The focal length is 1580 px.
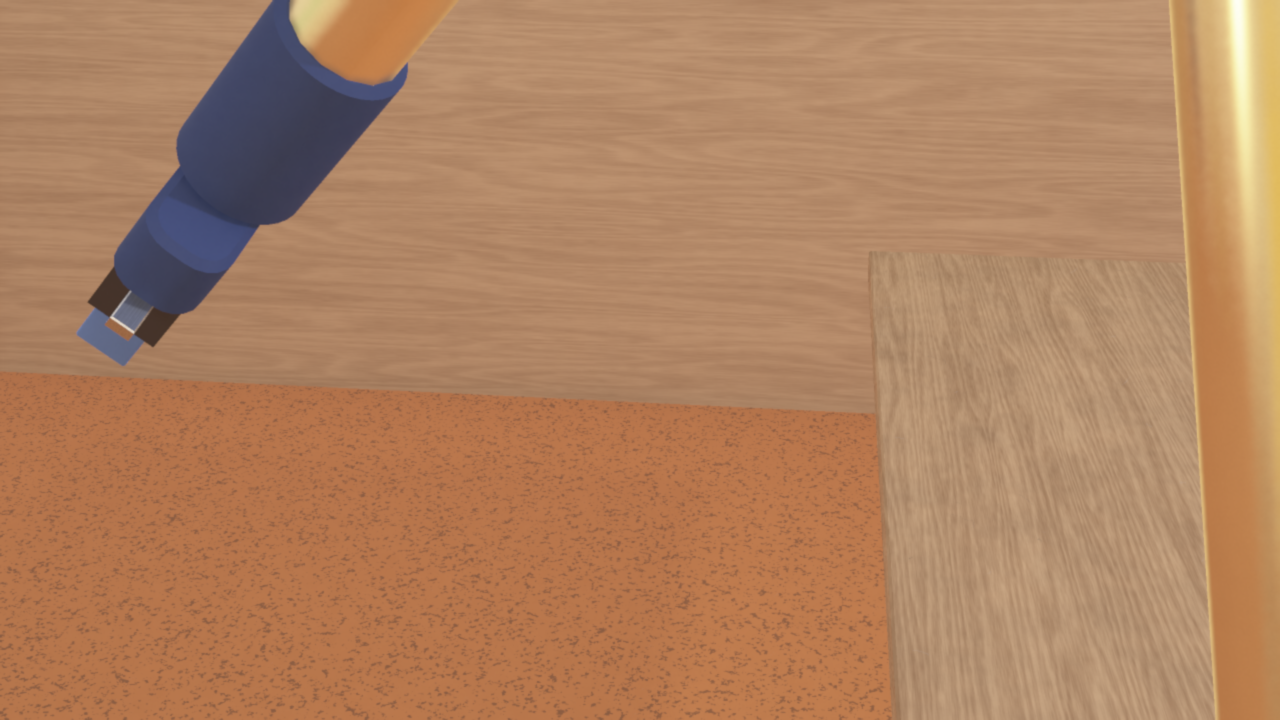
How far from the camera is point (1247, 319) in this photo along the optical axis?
41.6cm

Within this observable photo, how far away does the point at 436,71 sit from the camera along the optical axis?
131.08 inches

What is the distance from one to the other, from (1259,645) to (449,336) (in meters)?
3.15

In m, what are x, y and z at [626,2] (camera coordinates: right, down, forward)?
(-0.028, -0.732, 3.234)

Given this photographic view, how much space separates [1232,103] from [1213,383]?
0.08 meters

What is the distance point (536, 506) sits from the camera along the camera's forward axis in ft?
9.97

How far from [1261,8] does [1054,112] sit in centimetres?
293.4

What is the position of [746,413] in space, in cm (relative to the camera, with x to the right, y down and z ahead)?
(23.5, 11.8, 348.3)

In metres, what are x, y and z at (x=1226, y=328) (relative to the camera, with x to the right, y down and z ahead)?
(0.156, -0.008, 0.421)

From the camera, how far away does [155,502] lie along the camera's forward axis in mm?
3047

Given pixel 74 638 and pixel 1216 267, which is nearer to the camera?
pixel 1216 267

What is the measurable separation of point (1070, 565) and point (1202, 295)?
620 mm

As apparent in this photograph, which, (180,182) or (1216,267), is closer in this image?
(1216,267)

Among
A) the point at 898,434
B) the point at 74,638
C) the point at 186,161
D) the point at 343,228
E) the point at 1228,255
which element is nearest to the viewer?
the point at 1228,255

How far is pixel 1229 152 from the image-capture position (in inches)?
15.97

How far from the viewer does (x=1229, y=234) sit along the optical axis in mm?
413

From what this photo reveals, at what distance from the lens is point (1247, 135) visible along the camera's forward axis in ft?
1.32

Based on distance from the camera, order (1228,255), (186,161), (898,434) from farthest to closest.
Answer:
(898,434) → (186,161) → (1228,255)

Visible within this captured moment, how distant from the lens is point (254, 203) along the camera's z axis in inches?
21.26

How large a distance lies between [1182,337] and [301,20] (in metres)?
1.11

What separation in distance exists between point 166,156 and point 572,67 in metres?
0.93

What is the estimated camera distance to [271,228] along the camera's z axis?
3.50m
